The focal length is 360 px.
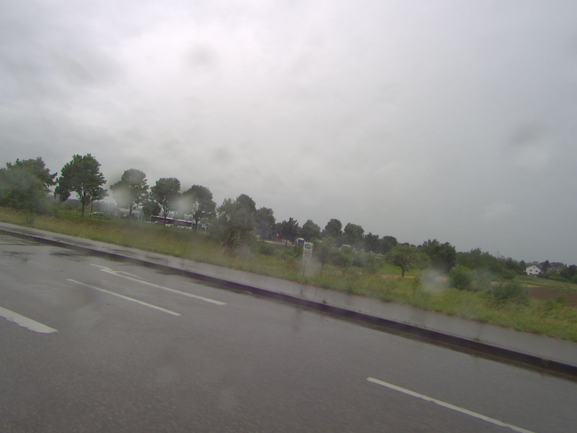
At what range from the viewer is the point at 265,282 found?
987 cm

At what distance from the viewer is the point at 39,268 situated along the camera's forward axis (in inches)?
297

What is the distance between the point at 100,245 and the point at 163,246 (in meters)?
2.54

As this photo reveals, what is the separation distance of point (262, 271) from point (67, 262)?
5.58m

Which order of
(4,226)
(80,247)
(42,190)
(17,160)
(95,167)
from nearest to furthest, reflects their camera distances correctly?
(80,247) → (4,226) → (42,190) → (17,160) → (95,167)

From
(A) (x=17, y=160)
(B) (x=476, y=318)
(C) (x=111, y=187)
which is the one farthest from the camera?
(C) (x=111, y=187)

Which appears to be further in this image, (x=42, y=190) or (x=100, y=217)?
(x=100, y=217)

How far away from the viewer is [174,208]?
228 ft

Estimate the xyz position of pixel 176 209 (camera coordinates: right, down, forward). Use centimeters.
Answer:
(-2332, -132, 7269)

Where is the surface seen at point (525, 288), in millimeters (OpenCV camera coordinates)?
(23076, 6742, 35846)

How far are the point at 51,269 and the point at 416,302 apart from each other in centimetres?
881

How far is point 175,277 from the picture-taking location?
9.27 meters

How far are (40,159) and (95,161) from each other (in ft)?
28.1

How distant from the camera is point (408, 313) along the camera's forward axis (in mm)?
8281

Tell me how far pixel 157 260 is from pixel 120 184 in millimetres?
56564

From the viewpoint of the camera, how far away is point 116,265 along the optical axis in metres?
9.77

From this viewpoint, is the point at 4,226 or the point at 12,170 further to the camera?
the point at 12,170

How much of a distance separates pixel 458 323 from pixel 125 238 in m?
13.7

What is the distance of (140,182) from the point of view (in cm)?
6294

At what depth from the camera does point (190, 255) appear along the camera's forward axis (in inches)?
513

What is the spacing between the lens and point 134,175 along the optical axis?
62.7 metres

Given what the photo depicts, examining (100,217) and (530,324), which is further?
(100,217)

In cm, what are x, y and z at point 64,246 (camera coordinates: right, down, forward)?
(-784, 102, 1198)
